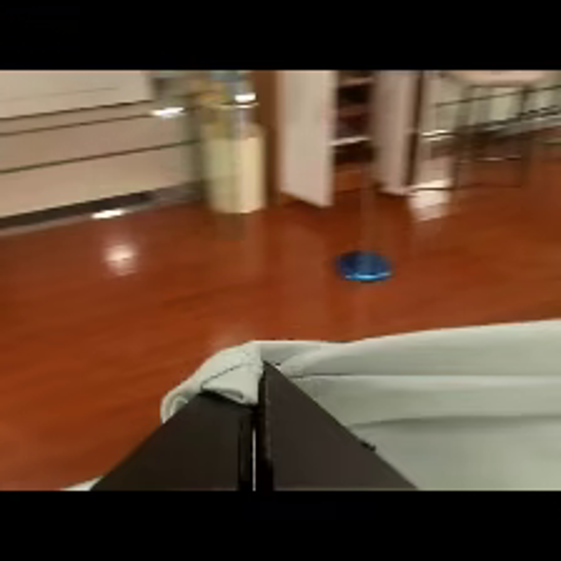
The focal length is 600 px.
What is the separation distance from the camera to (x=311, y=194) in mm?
2369

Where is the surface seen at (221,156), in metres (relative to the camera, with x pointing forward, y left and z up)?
(2.223, 0.147, 0.495)

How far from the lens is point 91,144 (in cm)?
208.7

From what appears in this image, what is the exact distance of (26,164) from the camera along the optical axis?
200.5 centimetres

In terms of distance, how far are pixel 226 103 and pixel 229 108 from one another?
21 millimetres

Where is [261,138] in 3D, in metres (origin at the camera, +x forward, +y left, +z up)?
(2.239, -0.001, 0.563)

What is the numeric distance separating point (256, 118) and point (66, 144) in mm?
691

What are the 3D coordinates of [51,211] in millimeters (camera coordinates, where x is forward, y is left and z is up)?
(2130, 744, 279)

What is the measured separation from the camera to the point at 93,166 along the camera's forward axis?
212.9cm

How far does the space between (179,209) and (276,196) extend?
15.47 inches

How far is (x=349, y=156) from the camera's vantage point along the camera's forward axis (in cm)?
254.0

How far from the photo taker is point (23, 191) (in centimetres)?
203.7

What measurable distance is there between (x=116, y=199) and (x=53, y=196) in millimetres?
229

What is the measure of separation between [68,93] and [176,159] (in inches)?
17.91

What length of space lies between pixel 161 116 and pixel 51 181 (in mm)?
453

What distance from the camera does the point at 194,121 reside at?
2.23 metres

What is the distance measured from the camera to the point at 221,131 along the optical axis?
7.103 feet

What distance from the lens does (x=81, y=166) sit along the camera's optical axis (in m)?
2.10
